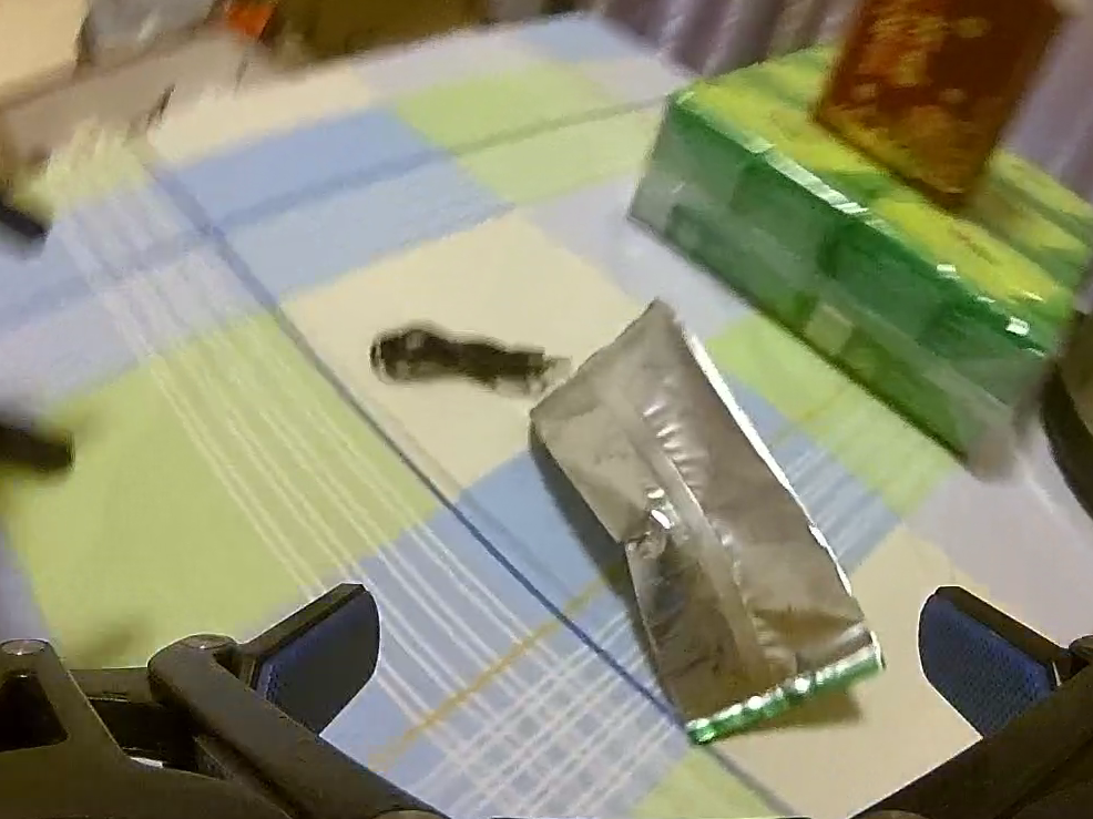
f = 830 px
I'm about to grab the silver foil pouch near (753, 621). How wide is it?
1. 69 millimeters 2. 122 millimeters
1. 69 millimeters

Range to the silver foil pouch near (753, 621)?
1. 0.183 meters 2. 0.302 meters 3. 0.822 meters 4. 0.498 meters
2. 0.302 meters

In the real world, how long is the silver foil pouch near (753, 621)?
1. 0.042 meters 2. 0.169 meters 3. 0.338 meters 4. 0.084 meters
2. 0.169 meters

